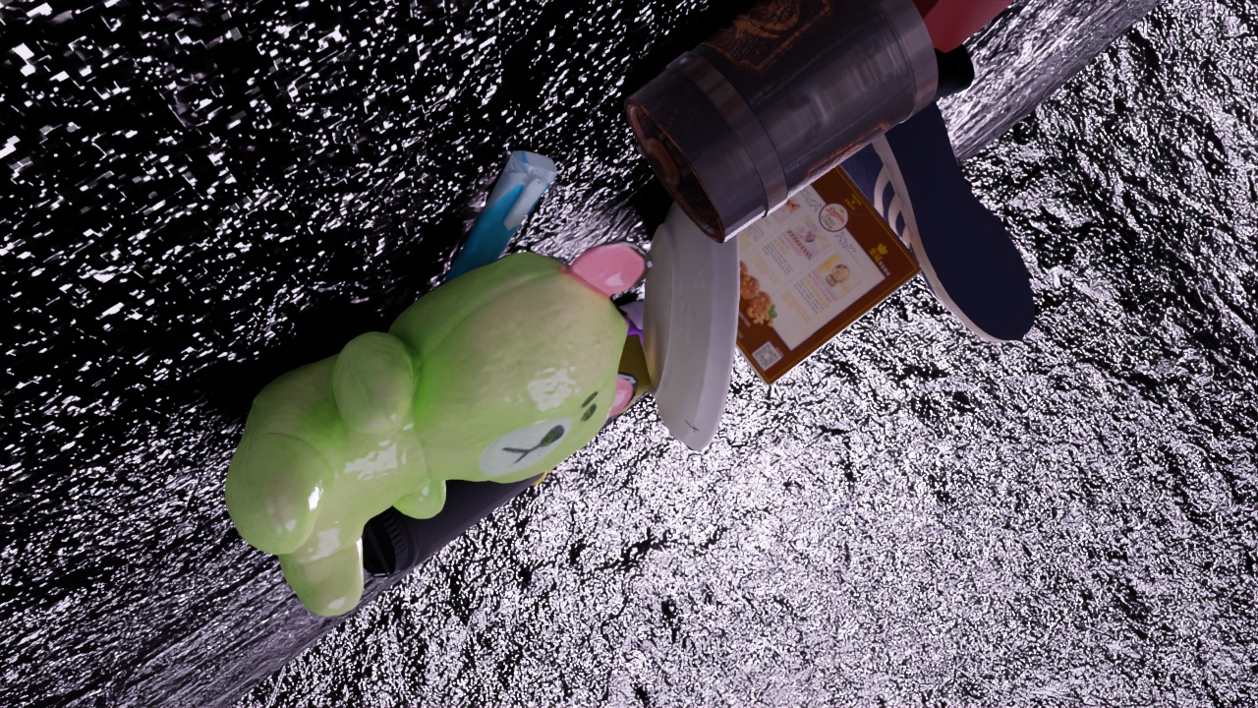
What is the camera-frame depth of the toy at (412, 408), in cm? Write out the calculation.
Edge pixels: (245, 540), (646, 260)
Actual span across the view: about 22.5 cm
Span in the image = sqrt((646 - 245)^2 + (540 - 260)^2) = 489 px
Focal length: about 900 px
Depth = focal length * actual span / span in the image = 900 * 22.5 / 489 = 41.4 cm
